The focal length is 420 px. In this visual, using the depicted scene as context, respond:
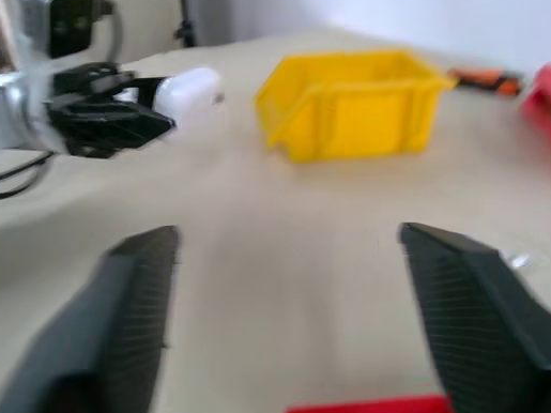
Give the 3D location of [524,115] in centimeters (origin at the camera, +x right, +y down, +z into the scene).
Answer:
(30.0, -11.0, 51.2)

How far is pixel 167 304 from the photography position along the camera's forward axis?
9.0cm

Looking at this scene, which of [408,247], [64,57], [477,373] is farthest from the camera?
[64,57]

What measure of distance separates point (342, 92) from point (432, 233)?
311mm

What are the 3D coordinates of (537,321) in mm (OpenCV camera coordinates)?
(38, 17, 62)

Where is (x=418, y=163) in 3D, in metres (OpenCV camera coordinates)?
(0.144, -0.043, 0.427)

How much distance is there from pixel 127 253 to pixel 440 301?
0.196ft

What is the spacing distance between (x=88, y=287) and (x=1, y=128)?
1.026 feet

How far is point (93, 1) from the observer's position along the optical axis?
0.29 m

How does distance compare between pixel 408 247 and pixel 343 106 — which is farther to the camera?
pixel 343 106

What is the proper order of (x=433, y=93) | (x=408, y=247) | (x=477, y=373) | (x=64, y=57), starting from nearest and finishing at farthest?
(x=477, y=373) < (x=408, y=247) < (x=64, y=57) < (x=433, y=93)

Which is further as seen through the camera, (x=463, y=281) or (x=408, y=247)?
(x=408, y=247)

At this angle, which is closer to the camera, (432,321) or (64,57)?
(432,321)

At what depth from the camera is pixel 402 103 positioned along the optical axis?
40.6 cm

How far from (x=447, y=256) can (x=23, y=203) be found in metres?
0.39

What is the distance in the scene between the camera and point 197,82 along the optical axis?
302 mm

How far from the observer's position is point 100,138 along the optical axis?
11.66 inches

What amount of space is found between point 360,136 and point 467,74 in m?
0.29

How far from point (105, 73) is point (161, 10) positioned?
2.650 ft

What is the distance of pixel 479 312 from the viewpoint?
0.221ft

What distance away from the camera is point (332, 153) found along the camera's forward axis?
425 mm

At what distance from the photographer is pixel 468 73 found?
0.60 m

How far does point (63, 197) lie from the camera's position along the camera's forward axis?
1.245 ft
